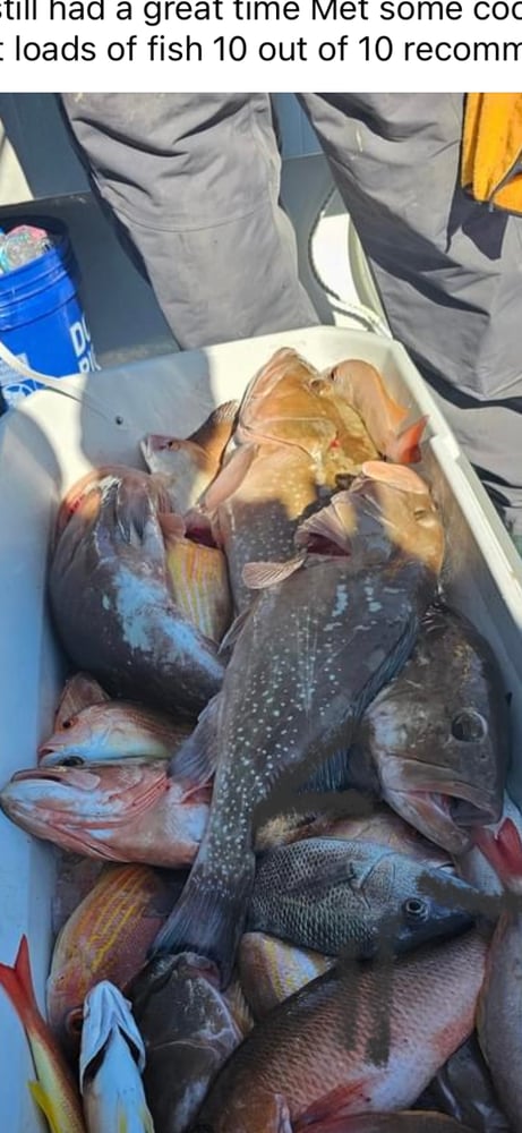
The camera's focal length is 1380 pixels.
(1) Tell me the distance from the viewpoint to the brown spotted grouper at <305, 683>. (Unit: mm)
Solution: 1457 millimetres
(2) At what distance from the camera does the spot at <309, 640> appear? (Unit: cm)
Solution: 148.6 centimetres
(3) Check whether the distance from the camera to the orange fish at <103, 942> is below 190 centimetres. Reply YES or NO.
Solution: YES
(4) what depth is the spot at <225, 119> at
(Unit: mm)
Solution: 1846 millimetres
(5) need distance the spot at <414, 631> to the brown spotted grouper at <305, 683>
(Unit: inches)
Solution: 5.6 inches
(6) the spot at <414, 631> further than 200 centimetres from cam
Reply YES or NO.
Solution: NO
